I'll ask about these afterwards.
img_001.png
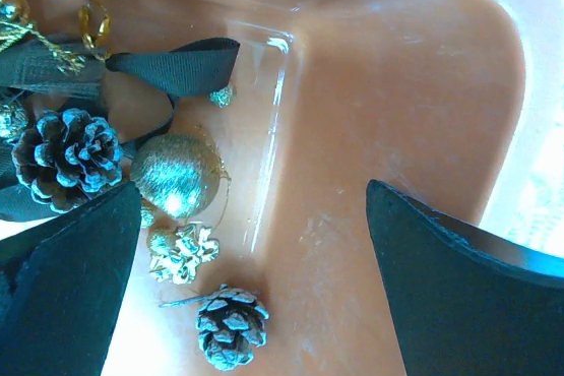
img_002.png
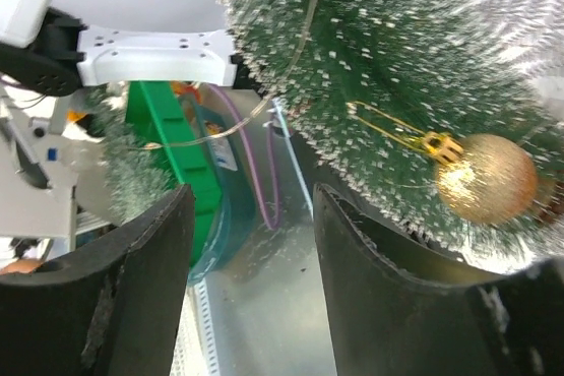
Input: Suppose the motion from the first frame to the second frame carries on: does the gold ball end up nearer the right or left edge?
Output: Right
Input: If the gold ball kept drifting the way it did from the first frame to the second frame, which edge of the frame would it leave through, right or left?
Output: Right
